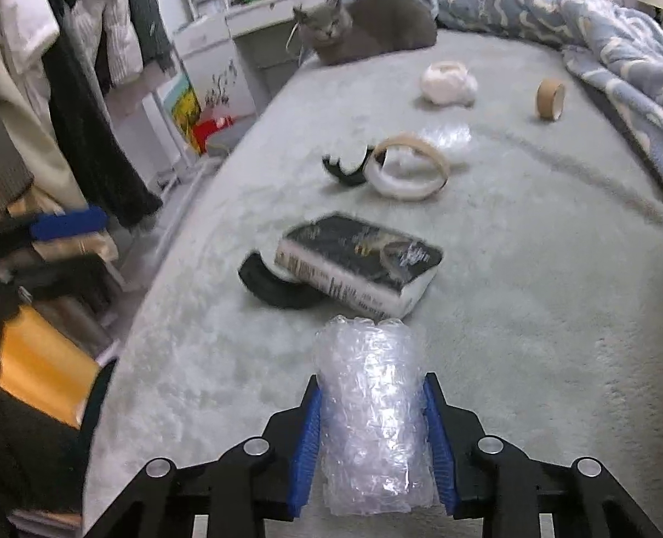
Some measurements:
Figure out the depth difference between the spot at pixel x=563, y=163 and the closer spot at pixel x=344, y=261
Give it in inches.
Approximately 2.7 inches
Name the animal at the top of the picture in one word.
Cat
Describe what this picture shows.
A black gripper with blue pads holds a bubble-wrapped item over a pale bed-like surface scattered with a book, tape rolls and other small things, with a grey cat at the far end and clothes hanging on the left.
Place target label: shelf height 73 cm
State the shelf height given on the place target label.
The shelf height given is 73 cm.
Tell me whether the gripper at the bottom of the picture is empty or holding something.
The gripper is holding something between its jaws.
